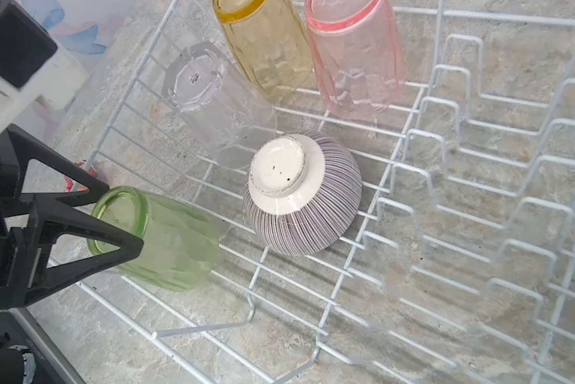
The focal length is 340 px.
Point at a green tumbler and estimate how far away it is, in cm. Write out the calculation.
Location: (161, 243)
Opposite edges: (140, 280), (168, 198)
Apparent span = √((168 - 140)² + (280 - 198)²) = 87 px
Physical span ≈ 7.1 cm
Depth = focal length × physical span / apparent span = 340 × 7.1 / 87 = 27.7 cm
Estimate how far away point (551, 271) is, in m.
0.255
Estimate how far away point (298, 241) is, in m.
0.285
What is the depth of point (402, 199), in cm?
31.5
